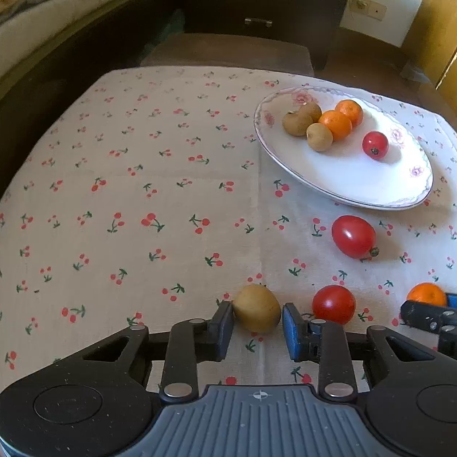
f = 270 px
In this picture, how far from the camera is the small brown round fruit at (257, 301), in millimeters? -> Approximately 148 mm.
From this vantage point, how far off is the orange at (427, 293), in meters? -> Close to 0.173 m.
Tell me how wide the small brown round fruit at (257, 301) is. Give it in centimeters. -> 2.9 cm
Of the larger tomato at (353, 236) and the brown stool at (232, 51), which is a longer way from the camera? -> The brown stool, by depth.
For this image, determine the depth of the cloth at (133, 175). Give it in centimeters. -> Approximately 21.6 cm.
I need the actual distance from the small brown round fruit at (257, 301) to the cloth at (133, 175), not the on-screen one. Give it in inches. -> Estimated: 6.3 in.
